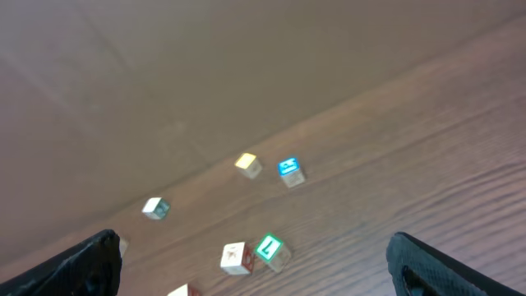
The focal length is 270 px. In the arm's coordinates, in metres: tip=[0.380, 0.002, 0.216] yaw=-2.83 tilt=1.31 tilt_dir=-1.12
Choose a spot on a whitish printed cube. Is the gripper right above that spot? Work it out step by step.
Whitish printed cube: at (238, 257)
Where the gripper would land: below the picture
Error right in the picture ≈ -0.130 m
Error up in the picture ≈ 0.110 m
Picture right, in the arm's axes = (cos(yaw), sin(yaw)) = (cos(-2.83), sin(-2.83)) = (-0.952, -0.307)
Picture up, in the arm's axes = (-sin(yaw), cos(yaw)) = (0.307, -0.952)
Move = error right × picture right + error up × picture up = -0.130 × (-0.952, -0.307) + 0.110 × (0.307, -0.952) = (0.158, -0.065) m
Goal = tip + move = (0.380, 0.002) + (0.158, -0.065) = (0.538, -0.063) m
Distance to move = √(0.158² + (-0.065)²) = 0.171 m
Lined up (within 0.02 m)? 0.171 ≥ 0.02, so no
